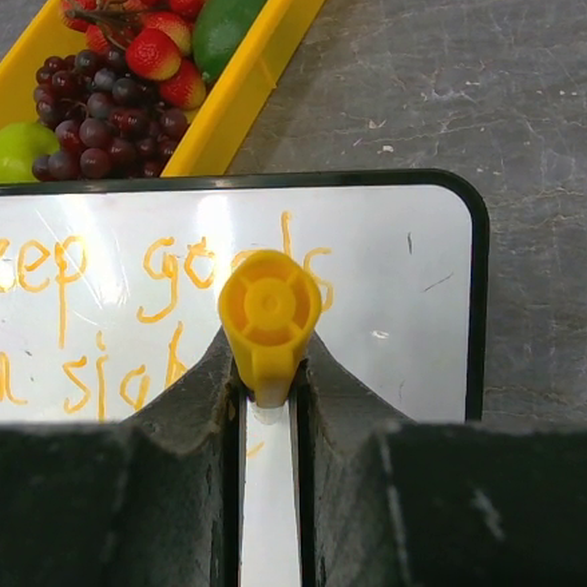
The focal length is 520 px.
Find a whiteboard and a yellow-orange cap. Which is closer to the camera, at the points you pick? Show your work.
Whiteboard: at (59, 305), depth ≈ 24.3 cm
Yellow-orange cap: at (270, 305), depth ≈ 7.3 cm
Comparison: 7.3 < 24.3
Closer to the camera: yellow-orange cap
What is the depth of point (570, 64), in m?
0.348
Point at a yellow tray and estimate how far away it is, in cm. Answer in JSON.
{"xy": [3, 102], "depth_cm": 45.8}
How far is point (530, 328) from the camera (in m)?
0.285
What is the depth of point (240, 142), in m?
0.404
